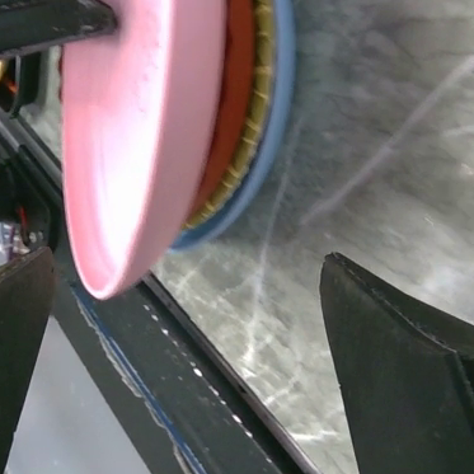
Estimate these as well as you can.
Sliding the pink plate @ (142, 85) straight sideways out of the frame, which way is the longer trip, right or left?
Right
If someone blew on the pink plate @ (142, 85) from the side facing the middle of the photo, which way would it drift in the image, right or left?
Left
